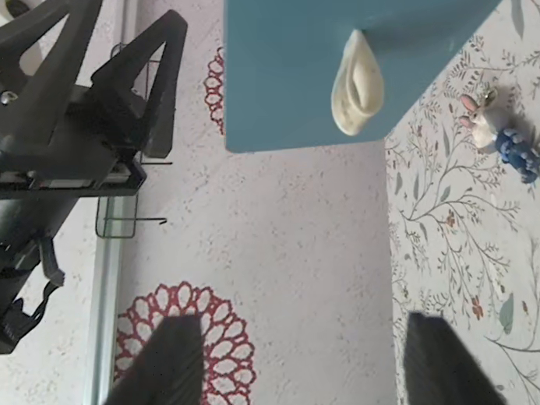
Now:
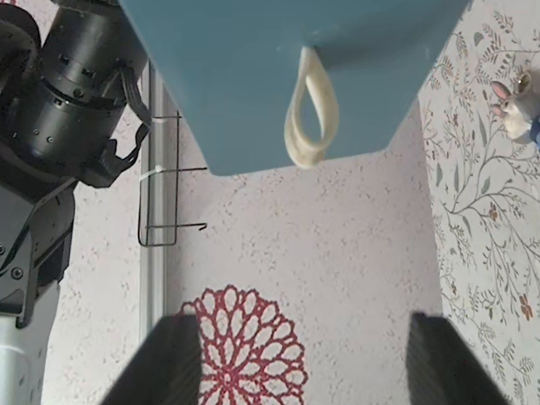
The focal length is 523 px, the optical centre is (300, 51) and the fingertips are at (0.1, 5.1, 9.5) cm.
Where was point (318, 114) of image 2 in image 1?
[359, 89]
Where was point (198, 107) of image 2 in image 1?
[245, 81]
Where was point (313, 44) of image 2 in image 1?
[363, 28]
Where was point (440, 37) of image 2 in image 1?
[464, 34]
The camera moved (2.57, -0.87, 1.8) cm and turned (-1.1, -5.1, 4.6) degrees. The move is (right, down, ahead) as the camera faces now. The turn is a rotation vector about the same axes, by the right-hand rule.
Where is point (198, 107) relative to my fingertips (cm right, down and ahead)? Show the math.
In image 1: (245, 81)
Lens distortion: small
Corrected for the turn = (245, 81) rotated by (1.1, 5.1, -4.6) degrees = (294, 73)
Disparity in x = 294 - 198 = 96 px
Pixels from centre = 294 - 300 = -6 px
Depth = (focal length * move right - pixels from centre * move ahead) / disparity = (523 * 2.57 - (-6) * 1.8) / 96 = (1344.11 - (-10.8)) / 96 = 1354.91 / 96 = 14.1 cm
Right of the camera = (x - centre x) * depth / focal length = (198 - 300) * 14.1 / 523 = -2.7 cm
Down from the camera = (y - centre y) * depth / focal length = (107 - 51) * 14.1 / 523 = 1.5 cm
From the fingertips = (right, down, depth) - fingertips = (-2.7, 1.5, 14.1) - (0.1, 5.1, 9.5) = (-2.8, -3.6, 4.6) cm
If I closed now, would that point be between the fingertips? no
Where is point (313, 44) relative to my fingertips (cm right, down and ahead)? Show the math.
In image 1: (363, 28)
Lens distortion: small
Corrected for the turn = (363, 28) rotated by (1.1, 5.1, -4.6) degrees = (408, 11)
Disparity in x = 408 - 313 = 95 px
Pixels from centre = 408 - 300 = 108 px
Depth = (focal length * move right - pixels from centre * move ahead) / disparity = (523 * 2.57 - 108 * 1.8) / 95 = (1344.11 - 194.4) / 95 = 1149.71 / 95 = 12.1 cm
Right of the camera = (x - centre x) * depth / focal length = (313 - 300) * 12.1 / 523 = 0.3 cm
Down from the camera = (y - centre y) * depth / focal length = (44 - 51) * 12.1 / 523 = -0.2 cm
From the fingertips = (right, down, depth) - fingertips = (0.3, -0.2, 12.1) - (0.1, 5.1, 9.5) = (0.2, -5.3, 2.6) cm
If I closed now, would that point be between the fingertips? no
